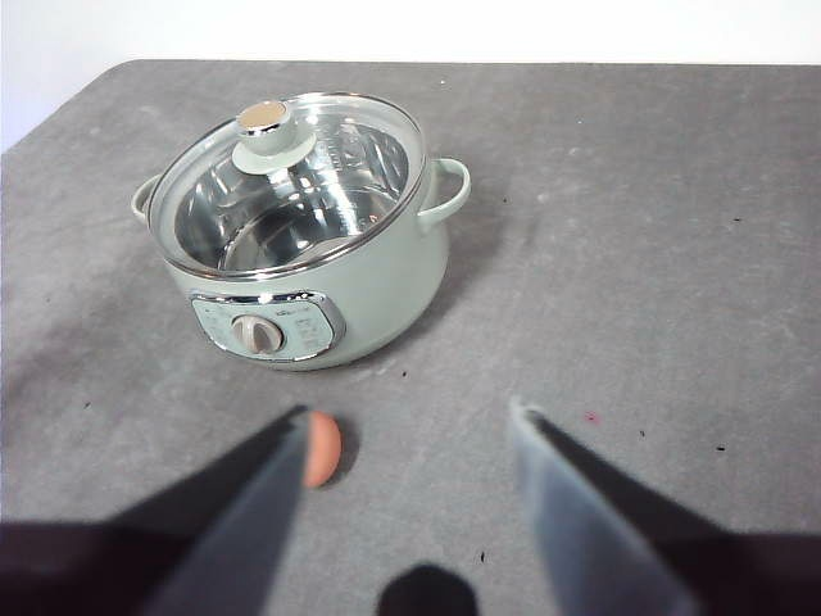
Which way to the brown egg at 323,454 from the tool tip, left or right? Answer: left
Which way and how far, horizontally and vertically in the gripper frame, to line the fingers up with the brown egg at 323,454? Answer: left: 7.1 cm and down: 18.5 cm
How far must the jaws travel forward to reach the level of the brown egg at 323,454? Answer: 24.4 cm
